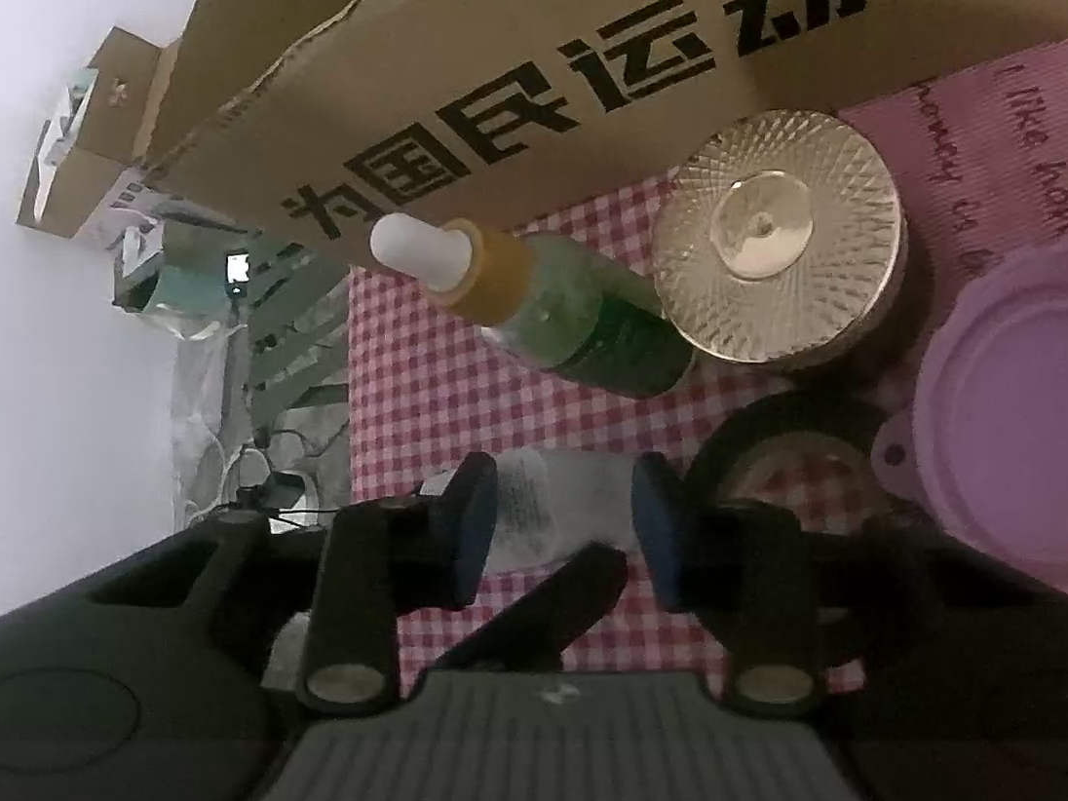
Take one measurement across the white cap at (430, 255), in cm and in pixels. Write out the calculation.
True size ≈ 2.1 cm
Endpoints: (370, 238), (469, 267)
Size in the image = sqrt((469 - 370)^2 + (267 - 238)^2) = 103 px
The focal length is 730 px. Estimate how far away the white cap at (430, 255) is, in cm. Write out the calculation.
Depth = focal length * true size / size in the image = 730 * 2.1 / 103 = 14.9 cm
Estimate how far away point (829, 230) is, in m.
0.138
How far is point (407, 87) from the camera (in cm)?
17.3
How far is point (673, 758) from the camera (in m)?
0.047
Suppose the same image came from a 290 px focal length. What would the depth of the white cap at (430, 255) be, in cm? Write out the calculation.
Depth = focal length * true size / size in the image = 290 * 2.1 / 103 = 5.9 cm
